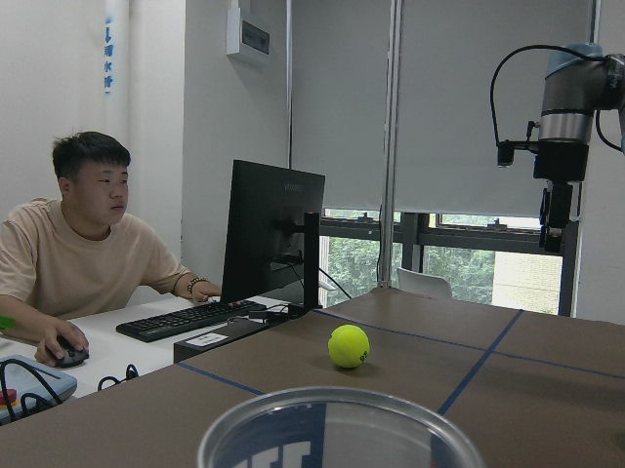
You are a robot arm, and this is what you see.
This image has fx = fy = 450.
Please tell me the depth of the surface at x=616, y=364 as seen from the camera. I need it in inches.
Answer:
roughly 31.2 inches
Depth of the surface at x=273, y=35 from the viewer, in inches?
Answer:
roughly 112.3 inches
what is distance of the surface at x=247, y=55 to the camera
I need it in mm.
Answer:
roughly 2550 millimetres
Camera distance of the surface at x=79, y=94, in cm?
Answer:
roughly 246.2 centimetres
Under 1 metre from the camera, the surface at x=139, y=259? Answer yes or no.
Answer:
no
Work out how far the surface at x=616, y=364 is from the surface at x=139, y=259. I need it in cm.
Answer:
roughly 132.3 centimetres
